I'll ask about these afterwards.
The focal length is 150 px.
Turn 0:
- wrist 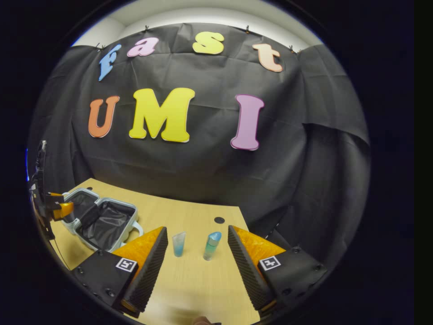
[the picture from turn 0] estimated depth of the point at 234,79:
73cm
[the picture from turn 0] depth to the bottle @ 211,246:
41cm
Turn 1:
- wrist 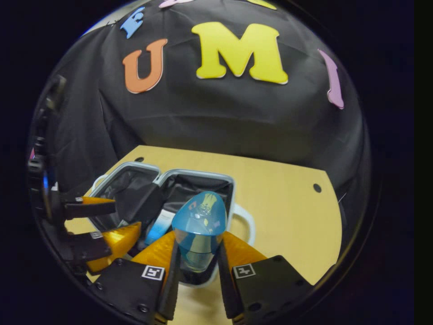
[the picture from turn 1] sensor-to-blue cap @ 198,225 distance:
8cm
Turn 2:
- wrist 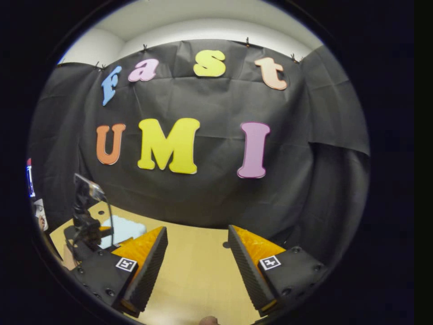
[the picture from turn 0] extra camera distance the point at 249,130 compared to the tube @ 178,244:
41cm
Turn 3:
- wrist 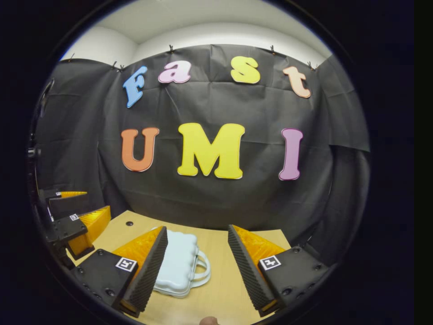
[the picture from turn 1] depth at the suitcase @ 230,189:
41cm
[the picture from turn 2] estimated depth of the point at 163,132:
80cm
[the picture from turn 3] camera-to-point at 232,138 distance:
82cm
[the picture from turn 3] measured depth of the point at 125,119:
91cm
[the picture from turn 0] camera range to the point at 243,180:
88cm
